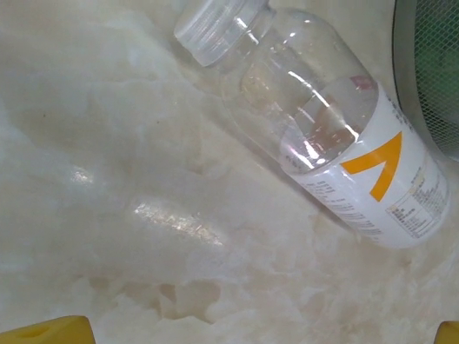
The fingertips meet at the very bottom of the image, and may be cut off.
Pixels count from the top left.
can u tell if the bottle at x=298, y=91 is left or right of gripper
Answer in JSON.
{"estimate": "right"}
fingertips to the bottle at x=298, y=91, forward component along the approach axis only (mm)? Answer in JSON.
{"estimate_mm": 96}
